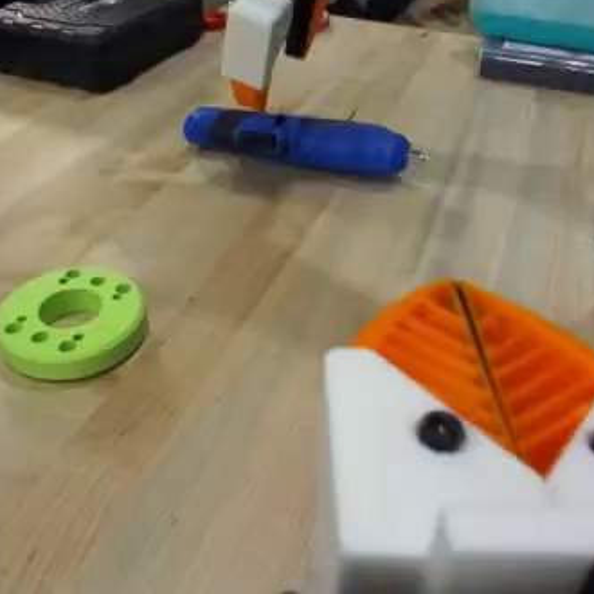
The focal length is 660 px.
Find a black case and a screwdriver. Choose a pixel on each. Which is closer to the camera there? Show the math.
Black case: pixel (81, 42), depth ≈ 68.7 cm
Screwdriver: pixel (326, 144), depth ≈ 56.1 cm
Comparison: 56.1 < 68.7
Closer to the camera: screwdriver
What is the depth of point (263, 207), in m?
0.538
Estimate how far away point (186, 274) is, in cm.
46.5
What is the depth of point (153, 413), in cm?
36.4
